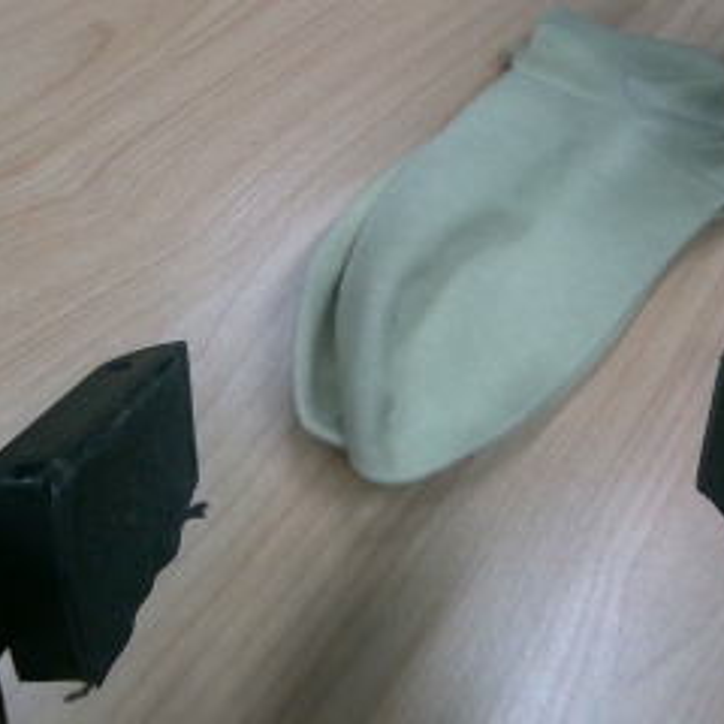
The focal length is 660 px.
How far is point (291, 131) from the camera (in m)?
0.198
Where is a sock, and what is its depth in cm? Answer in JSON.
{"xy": [505, 285], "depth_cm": 17.7}
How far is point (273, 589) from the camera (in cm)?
13.7
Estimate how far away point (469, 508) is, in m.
0.153
